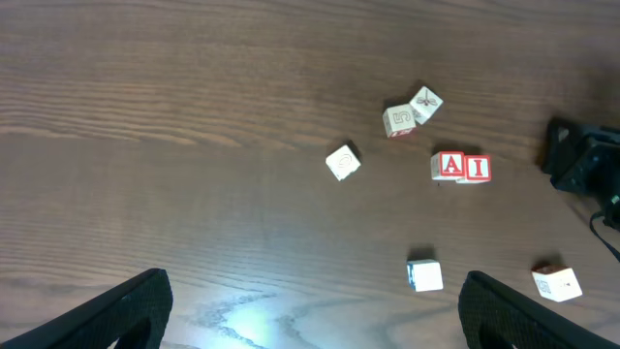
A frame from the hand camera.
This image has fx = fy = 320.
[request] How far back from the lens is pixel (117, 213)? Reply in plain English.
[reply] The camera is 404 millimetres from pixel (117, 213).
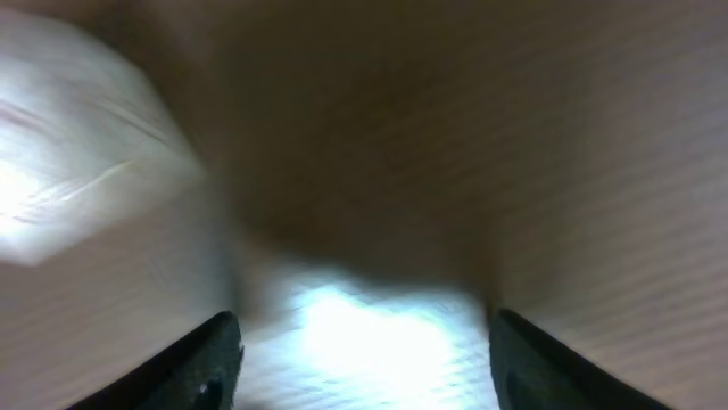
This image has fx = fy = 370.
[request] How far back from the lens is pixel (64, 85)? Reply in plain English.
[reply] The camera is 85 millimetres from pixel (64, 85).
